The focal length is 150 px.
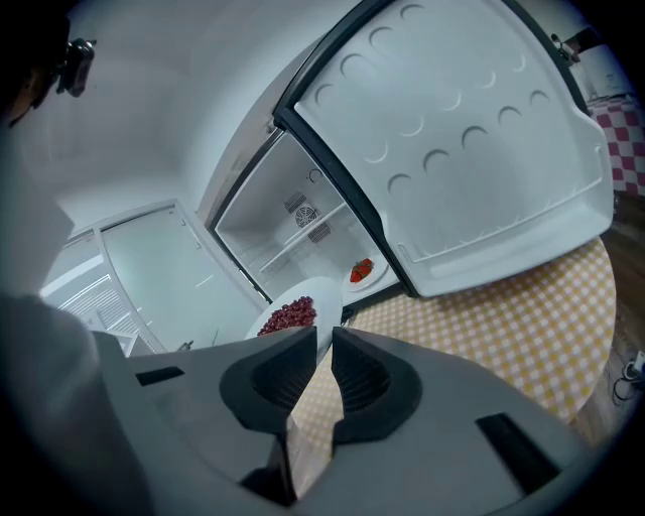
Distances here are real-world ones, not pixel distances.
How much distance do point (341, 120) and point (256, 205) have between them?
0.394 meters

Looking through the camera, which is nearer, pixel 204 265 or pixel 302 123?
pixel 302 123

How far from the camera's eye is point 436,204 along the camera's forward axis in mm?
183

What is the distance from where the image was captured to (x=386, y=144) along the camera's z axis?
0.579ft

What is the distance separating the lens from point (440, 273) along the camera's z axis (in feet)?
0.690

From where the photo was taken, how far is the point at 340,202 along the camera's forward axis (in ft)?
1.635

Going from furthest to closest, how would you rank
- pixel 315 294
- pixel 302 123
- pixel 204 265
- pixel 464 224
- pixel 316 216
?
1. pixel 204 265
2. pixel 316 216
3. pixel 302 123
4. pixel 464 224
5. pixel 315 294

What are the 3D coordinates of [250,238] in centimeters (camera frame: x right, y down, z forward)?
(-26.9, -4.8, 52.4)

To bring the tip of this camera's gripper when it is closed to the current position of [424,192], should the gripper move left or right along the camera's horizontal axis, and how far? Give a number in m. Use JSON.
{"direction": "right", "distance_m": 0.150}

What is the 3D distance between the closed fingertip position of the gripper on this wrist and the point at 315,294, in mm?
46

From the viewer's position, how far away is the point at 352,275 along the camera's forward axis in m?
0.445

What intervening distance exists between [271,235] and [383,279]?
469 mm

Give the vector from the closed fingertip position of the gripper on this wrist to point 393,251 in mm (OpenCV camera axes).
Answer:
(105, -53, 98)

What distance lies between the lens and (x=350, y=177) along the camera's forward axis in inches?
8.96

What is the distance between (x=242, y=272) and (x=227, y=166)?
4.919 feet

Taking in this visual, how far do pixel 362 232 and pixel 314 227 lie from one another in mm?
213

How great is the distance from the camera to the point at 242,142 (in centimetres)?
119.9

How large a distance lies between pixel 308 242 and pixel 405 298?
0.397 m

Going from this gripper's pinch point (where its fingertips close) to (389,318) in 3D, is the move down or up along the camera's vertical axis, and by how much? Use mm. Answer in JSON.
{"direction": "down", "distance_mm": 104}

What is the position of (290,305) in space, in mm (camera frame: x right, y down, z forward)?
(-37, 60, 161)

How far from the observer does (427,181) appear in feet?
0.577

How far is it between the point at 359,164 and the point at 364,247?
364mm

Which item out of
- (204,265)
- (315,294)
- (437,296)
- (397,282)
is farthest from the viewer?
(204,265)

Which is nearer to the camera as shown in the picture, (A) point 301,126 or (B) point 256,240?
(A) point 301,126

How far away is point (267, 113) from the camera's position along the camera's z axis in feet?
3.505

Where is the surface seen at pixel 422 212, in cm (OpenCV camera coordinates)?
(14.6, -5.8, 19.9)
